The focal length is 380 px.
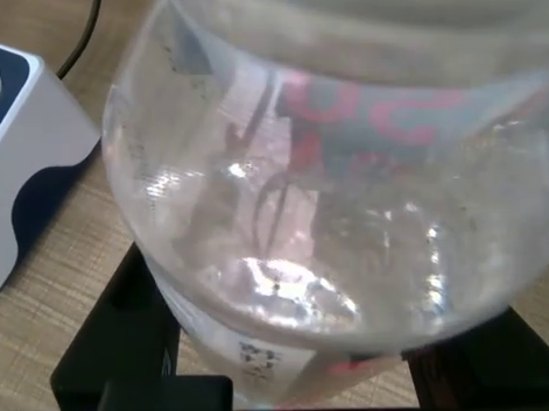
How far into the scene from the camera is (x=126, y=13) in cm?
26.3

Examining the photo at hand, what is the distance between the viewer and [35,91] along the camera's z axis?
0.516 feet

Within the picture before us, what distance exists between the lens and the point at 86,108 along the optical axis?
0.745ft

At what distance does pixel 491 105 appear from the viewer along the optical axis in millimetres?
234

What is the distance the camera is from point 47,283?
194mm

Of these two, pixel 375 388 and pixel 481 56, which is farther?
pixel 481 56

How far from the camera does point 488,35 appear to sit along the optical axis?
25.5 centimetres

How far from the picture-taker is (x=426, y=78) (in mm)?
241

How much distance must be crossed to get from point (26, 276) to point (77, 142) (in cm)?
7.8

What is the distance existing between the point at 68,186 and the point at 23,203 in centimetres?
3.1

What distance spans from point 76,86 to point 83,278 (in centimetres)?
12.4

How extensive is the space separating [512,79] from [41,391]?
0.317m

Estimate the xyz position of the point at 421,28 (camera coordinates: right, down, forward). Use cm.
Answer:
(9.7, -11.8, 25.9)

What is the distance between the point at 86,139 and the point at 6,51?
53 millimetres

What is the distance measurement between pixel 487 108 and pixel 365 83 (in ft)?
0.238

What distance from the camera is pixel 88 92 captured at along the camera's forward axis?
23.2cm

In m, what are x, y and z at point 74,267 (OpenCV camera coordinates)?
(-0.109, 0.034, 0.199)

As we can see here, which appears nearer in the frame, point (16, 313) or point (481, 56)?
point (16, 313)

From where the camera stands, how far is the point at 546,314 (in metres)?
0.198

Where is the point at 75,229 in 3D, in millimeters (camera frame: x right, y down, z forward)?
(-112, 14, 206)

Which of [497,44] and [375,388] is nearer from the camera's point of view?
[375,388]
